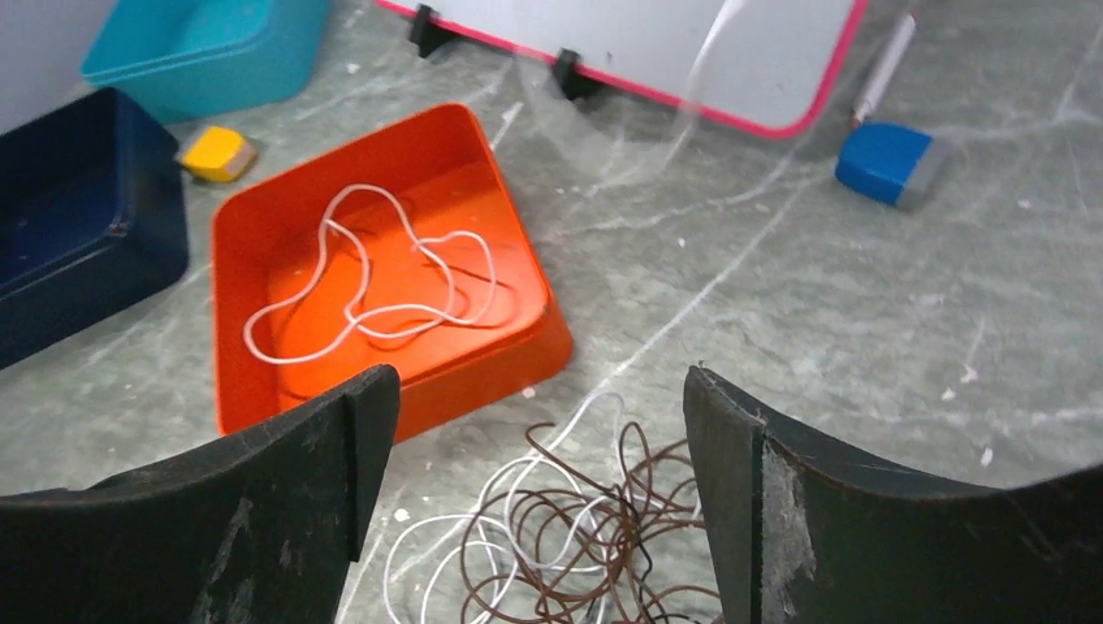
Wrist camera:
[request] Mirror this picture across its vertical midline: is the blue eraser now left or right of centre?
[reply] left
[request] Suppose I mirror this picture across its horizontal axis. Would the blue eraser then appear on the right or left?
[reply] right
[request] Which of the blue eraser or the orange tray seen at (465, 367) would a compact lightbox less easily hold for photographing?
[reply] the orange tray
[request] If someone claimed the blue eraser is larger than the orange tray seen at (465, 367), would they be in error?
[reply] yes
